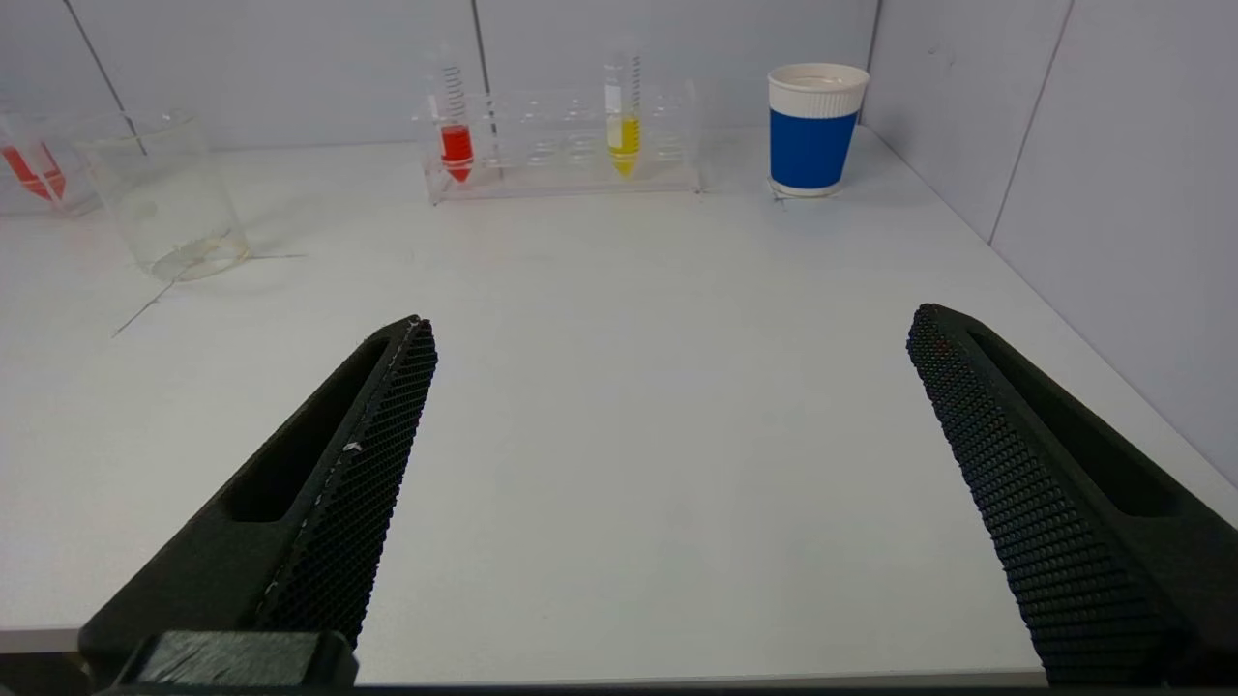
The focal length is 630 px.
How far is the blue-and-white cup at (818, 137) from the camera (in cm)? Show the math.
Actual span: about 11.1 cm
Opposite edges: (818, 63), (818, 195)
Span in the image = 195 - 63 = 132 px
Distance = focal length * actual span / span in the image = 630 * 11.1 / 132 = 53.0 cm
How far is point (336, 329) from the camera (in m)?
0.400
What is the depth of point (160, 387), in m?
0.359
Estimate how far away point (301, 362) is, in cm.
37.3
